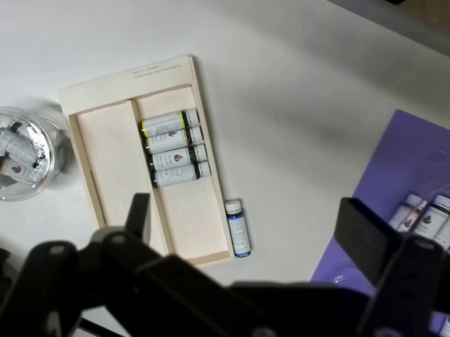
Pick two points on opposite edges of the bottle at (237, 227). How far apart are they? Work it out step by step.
Real span ~ 8.8 cm
Edge pixels: (231, 199), (244, 256)
Span in the image = sqrt((244 - 231)**2 + (256 - 199)**2) = 58 px
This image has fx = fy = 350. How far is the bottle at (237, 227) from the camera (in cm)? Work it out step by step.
Distance from the camera = focal length * real span / span in the image = 350 * 8.8 / 58 = 53.1 cm
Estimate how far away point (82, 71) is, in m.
0.478
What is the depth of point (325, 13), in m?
0.455
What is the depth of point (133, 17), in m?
0.465
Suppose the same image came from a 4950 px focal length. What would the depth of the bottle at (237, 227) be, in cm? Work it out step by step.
Distance from the camera = focal length * real span / span in the image = 4950 * 8.8 / 58 = 751.0 cm
